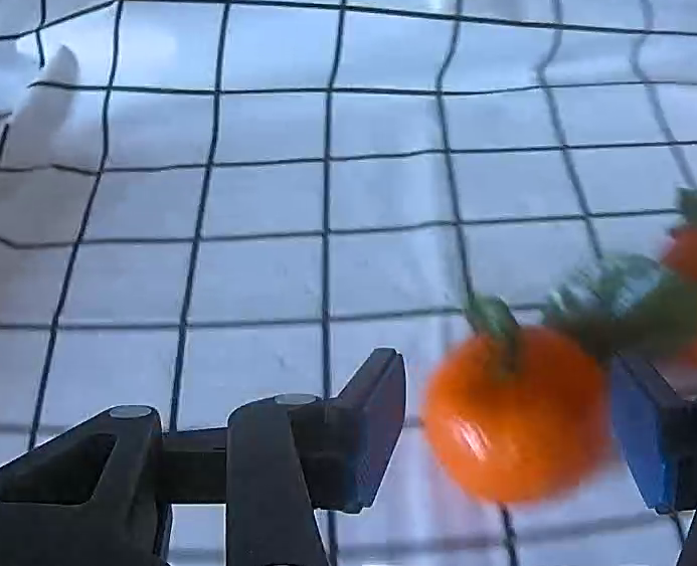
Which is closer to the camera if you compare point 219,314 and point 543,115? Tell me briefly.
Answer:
Point 219,314 is closer.
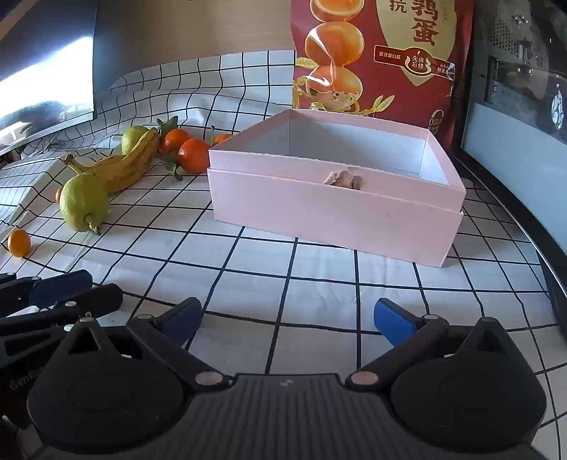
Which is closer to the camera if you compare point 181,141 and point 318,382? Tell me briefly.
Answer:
Point 318,382 is closer.
